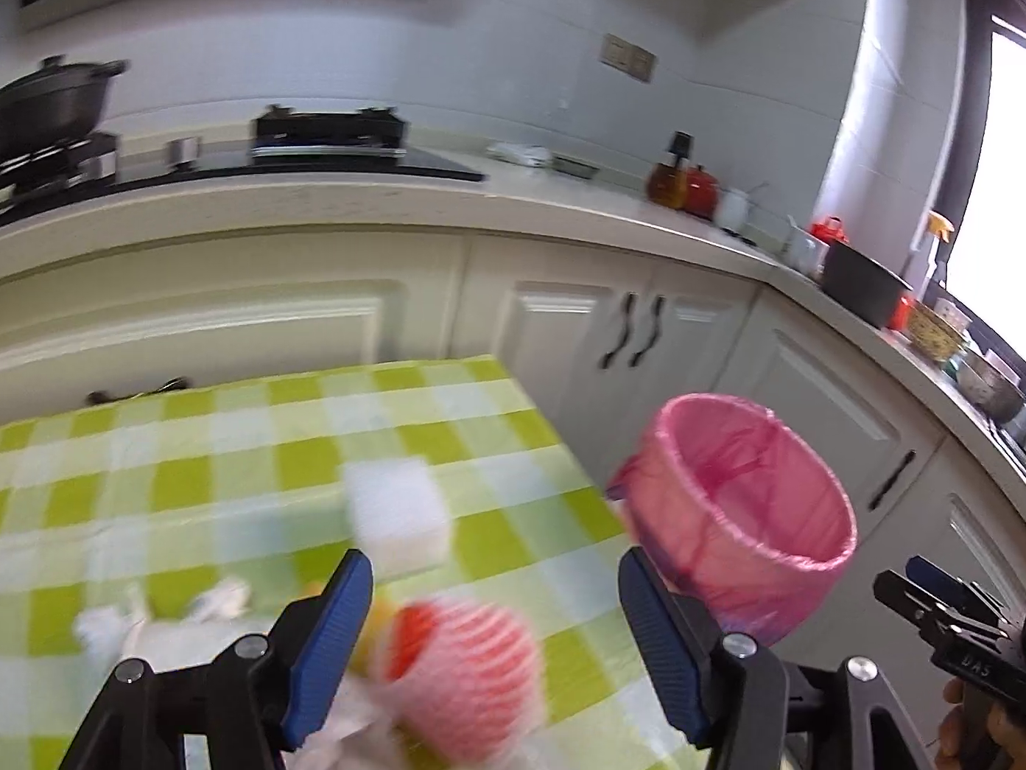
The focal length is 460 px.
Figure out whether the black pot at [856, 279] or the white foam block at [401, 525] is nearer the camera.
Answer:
white foam block
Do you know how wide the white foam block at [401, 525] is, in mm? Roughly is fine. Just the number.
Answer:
62
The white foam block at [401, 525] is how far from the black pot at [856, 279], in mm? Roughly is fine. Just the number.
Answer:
788
